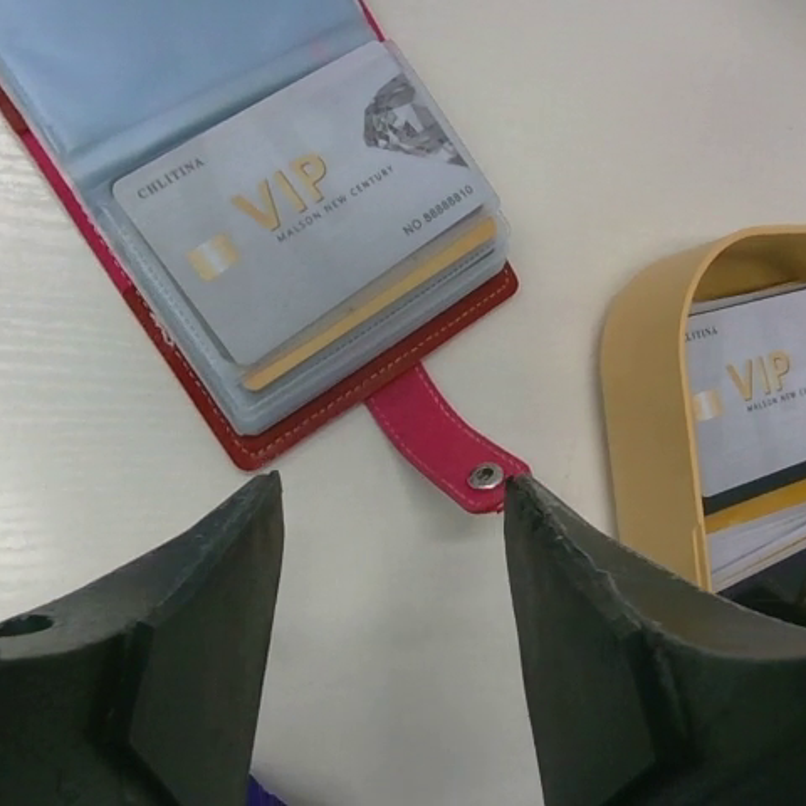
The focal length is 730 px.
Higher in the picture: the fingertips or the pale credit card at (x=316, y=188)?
the pale credit card at (x=316, y=188)

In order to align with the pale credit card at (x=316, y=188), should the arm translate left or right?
left

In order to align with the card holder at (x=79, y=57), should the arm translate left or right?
left

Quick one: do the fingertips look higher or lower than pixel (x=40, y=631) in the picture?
higher

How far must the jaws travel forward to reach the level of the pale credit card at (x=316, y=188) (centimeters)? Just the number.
8.0

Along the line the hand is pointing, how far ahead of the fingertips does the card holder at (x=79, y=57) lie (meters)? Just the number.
0.094

